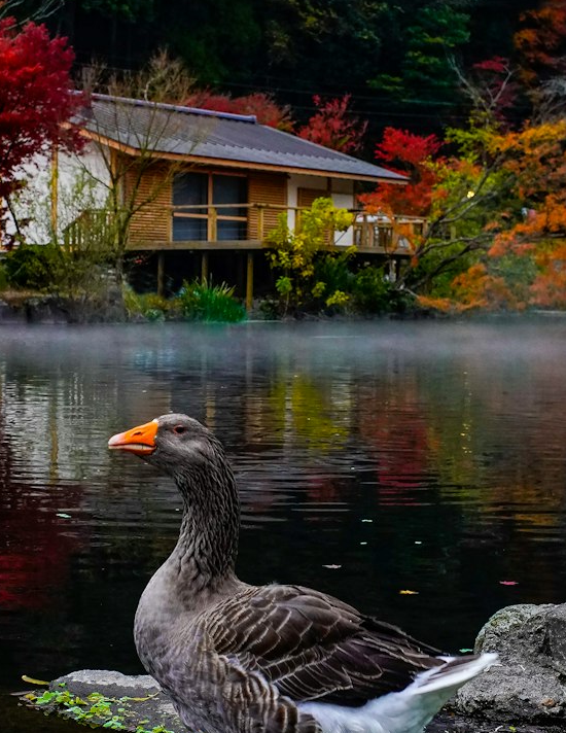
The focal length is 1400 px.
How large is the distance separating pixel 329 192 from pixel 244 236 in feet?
13.1

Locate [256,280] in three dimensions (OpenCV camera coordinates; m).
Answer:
(-0.80, -2.59, 42.39)

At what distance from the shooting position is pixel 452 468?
40.3ft

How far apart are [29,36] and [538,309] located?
78.0 feet

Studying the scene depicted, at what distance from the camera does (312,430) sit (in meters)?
14.7

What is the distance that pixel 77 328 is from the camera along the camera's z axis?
31.8 metres

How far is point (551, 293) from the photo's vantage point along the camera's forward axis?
51159 mm

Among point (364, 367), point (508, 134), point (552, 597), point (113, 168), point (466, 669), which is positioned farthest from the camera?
point (508, 134)

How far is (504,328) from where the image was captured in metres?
38.3

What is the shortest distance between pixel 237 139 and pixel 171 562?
39342mm

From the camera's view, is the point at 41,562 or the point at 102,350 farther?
the point at 102,350

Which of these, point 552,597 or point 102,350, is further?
point 102,350

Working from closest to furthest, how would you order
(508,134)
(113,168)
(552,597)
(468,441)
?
(552,597), (468,441), (113,168), (508,134)

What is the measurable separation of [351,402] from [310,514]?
7.80 m

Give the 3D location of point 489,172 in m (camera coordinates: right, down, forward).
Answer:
(6.69, -6.31, 46.11)

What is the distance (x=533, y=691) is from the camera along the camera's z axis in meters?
5.50

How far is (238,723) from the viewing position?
4.28m

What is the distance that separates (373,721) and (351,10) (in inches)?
2278

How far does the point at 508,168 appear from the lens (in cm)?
4893

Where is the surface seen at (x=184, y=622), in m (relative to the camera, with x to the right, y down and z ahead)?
(-0.32, 0.82, 4.50)

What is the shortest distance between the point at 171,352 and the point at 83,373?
4.84 meters

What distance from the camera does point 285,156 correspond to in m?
42.3

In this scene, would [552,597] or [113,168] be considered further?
[113,168]
